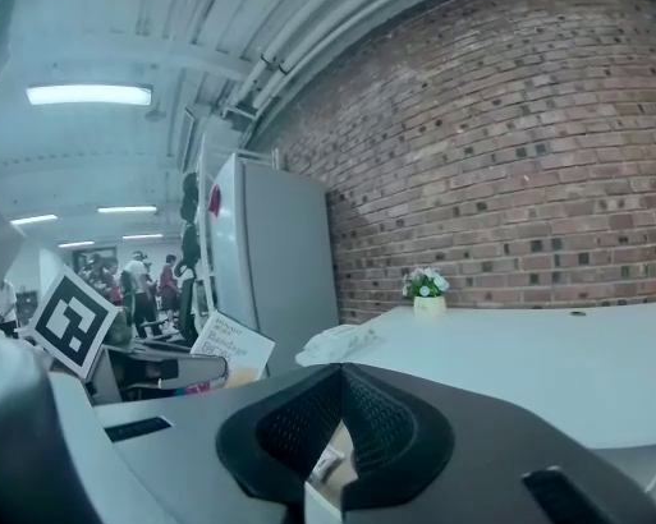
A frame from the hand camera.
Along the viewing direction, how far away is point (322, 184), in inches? 43.3
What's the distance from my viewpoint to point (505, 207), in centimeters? 52.0
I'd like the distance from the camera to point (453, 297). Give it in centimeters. 69.4
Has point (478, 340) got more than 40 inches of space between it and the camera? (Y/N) N
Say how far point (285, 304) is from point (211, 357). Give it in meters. 0.701
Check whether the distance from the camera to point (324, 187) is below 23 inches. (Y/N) N
